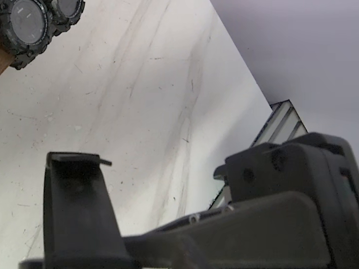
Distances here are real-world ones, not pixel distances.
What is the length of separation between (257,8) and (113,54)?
36.8 cm

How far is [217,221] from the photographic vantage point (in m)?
0.127

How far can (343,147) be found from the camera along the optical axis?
16.1 cm

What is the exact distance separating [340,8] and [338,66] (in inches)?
3.89

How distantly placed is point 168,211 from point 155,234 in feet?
1.089

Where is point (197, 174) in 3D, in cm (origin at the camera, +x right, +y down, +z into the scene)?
(1.8, 4.9, 50.5)

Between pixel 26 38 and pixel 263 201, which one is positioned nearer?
pixel 263 201

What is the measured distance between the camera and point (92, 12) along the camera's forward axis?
418mm

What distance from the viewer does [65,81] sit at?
365mm

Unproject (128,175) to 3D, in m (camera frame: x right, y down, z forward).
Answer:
(-0.062, 0.046, 0.409)

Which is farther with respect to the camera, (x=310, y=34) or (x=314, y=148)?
(x=310, y=34)

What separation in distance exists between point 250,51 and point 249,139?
0.667 ft

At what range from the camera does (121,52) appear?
1.452ft

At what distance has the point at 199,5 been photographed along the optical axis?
2.030 feet

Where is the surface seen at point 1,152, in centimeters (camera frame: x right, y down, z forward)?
(-16.8, 2.0, 29.3)

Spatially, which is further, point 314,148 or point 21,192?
point 21,192

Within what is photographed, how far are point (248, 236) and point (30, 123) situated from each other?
0.262 meters

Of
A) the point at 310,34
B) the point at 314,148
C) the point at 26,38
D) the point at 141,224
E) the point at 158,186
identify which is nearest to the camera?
the point at 314,148

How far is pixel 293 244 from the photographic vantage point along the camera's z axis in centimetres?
13.0

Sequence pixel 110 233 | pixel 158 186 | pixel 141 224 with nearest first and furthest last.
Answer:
1. pixel 110 233
2. pixel 141 224
3. pixel 158 186

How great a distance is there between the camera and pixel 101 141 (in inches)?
15.27

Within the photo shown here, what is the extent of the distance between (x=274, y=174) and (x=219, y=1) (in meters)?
0.618

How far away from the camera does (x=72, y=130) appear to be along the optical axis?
0.359 m
